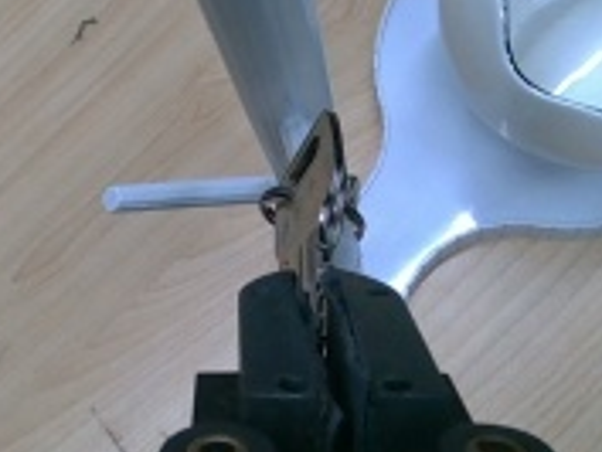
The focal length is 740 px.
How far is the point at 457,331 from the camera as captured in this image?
33.4 centimetres

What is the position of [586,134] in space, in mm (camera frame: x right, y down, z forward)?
(101, -32, 275)

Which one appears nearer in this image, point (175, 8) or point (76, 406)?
point (76, 406)

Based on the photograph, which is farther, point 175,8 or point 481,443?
point 175,8

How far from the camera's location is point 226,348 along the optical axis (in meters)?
0.34

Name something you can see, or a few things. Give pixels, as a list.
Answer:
- thin side peg (188, 192)
- ring (318, 198)

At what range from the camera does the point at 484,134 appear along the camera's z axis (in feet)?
1.14

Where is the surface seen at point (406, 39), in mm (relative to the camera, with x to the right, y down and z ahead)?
(49, -89, 368)

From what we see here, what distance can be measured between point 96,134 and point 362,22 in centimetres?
14.8

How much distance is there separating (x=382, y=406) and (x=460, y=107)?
0.29m

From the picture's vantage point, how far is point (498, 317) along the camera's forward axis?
334 millimetres

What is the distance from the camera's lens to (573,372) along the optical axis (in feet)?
1.06

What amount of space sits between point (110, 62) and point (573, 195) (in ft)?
0.79

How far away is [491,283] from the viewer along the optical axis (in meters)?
0.34

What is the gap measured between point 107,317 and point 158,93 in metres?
0.12

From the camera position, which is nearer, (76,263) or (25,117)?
(76,263)

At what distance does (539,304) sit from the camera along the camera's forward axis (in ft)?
1.09

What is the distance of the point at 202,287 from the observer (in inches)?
13.93
